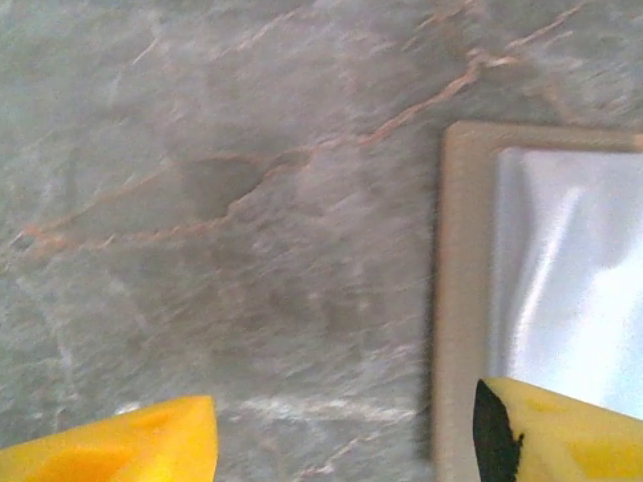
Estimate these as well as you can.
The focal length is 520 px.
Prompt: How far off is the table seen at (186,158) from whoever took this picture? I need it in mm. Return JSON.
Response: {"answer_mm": 135}

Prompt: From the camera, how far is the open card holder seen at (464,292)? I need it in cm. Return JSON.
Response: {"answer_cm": 15.1}

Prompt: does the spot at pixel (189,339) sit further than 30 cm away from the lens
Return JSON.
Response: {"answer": false}

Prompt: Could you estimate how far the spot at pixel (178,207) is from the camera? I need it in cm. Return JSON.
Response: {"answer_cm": 13.6}

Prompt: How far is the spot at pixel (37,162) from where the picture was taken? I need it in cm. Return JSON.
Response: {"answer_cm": 13.0}

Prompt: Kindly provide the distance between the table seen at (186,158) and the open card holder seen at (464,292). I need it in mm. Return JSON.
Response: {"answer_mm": 86}

